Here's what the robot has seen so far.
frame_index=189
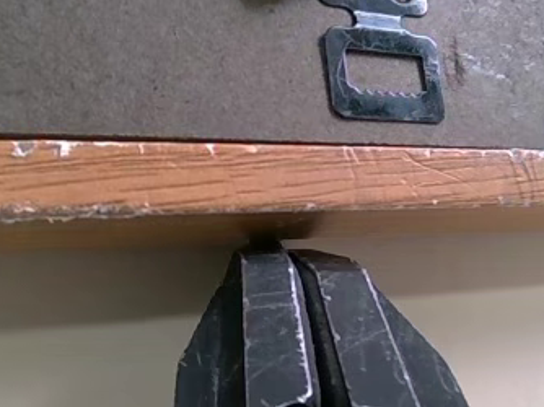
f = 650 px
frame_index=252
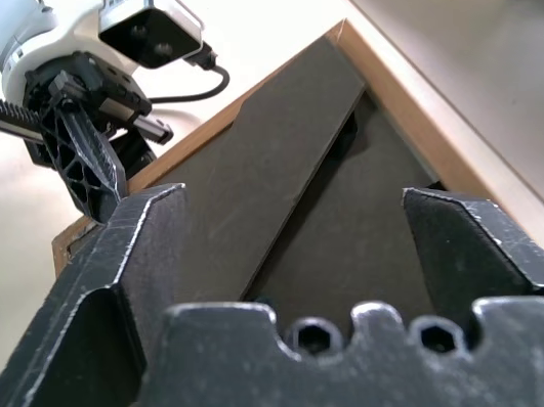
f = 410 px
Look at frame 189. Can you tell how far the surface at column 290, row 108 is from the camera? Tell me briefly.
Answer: Around 0.096 m.
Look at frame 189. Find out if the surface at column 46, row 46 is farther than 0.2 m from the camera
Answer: no
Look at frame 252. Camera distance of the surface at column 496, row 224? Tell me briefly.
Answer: Roughly 0.072 m from the viewpoint.
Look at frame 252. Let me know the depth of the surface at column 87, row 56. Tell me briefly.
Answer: It's roughly 0.194 m from the lens.
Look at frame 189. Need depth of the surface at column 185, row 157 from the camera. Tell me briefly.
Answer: 0.085 m, roughly.
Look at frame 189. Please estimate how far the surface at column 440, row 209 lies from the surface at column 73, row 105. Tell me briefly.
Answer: Roughly 0.058 m in a straight line.
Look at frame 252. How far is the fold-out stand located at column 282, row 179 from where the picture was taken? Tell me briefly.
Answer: Roughly 0.148 m.
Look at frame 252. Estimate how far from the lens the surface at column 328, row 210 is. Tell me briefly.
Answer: It's roughly 0.145 m from the lens.
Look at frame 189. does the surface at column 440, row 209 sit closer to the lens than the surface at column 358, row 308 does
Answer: no
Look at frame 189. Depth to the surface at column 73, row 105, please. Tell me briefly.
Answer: 0.081 m from the camera.
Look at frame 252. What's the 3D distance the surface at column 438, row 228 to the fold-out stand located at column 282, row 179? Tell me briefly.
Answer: About 0.071 m.
